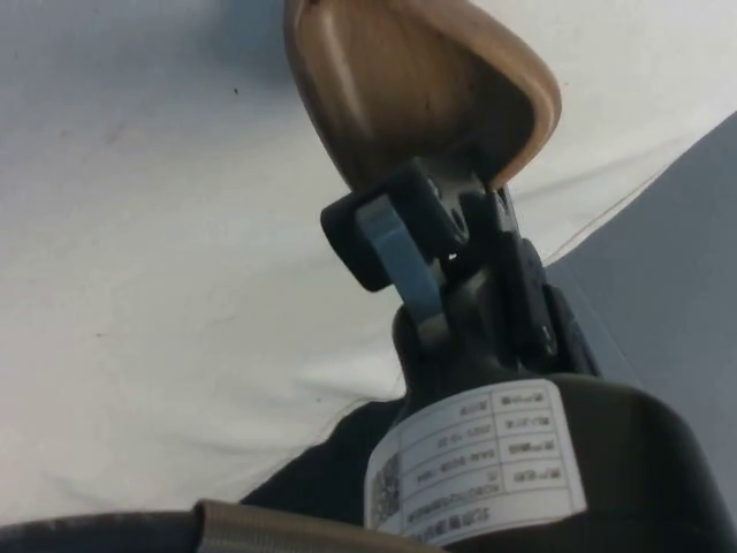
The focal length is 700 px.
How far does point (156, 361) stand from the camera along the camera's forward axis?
1.456 ft

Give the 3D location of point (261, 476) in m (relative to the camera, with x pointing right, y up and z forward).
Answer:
(-0.134, -0.231, 0.868)

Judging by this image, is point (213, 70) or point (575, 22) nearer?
point (213, 70)

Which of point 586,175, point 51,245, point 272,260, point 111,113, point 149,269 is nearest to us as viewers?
point 111,113

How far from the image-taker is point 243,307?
0.428 meters

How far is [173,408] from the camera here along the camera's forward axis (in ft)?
1.737

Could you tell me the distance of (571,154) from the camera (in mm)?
433

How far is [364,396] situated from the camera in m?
0.739

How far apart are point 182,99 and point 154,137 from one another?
0.070 ft

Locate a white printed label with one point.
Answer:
(478,467)

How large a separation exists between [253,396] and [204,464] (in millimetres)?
164

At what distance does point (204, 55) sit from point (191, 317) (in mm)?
199

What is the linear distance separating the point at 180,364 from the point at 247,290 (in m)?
0.089

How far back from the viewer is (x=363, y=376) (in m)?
0.668

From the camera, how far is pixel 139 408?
1.647ft

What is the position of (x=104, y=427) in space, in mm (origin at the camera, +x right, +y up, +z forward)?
(-192, -100, 508)

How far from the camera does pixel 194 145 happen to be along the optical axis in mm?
283

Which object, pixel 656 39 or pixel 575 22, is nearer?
pixel 575 22
